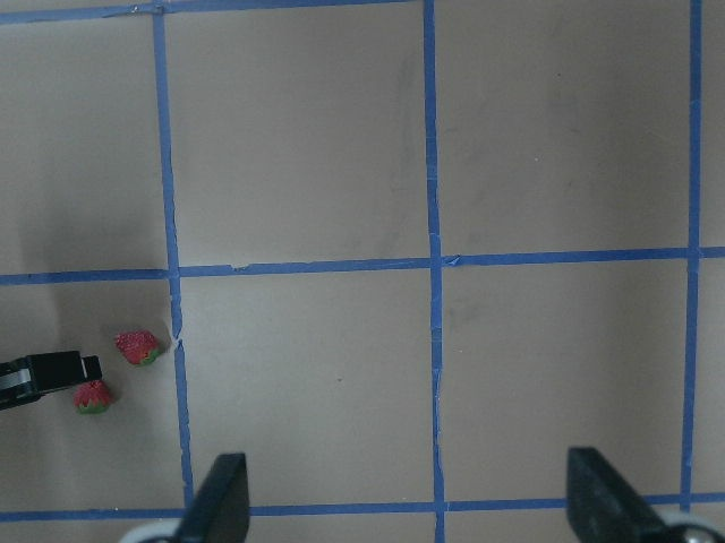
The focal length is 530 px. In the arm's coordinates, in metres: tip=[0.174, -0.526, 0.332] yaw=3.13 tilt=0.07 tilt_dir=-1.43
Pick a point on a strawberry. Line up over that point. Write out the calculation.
Strawberry: at (139, 347)
Spot straight below the gripper: (385, 323)
Error right in the image: about -0.220 m
Error up in the image: about -0.014 m
Image right, in the arm's axes = (cos(yaw), sin(yaw)) = (cos(3.13), sin(3.13)) = (-1.000, 0.012)
Image up, in the arm's axes = (-sin(yaw), cos(yaw)) = (-0.012, -1.000)
Move = error right * image right + error up * image up = -0.220 * (-1.000, 0.012) + (-0.014) * (-0.012, -1.000) = (0.220, 0.011) m
Goal = tip + move = (0.174, -0.526) + (0.220, 0.011) = (0.394, -0.515) m
Distance to move = sqrt(0.220^2 + 0.011^2) = 0.220 m
Lined up before the move (within 0.02 m)? 0.220 >= 0.02, so no
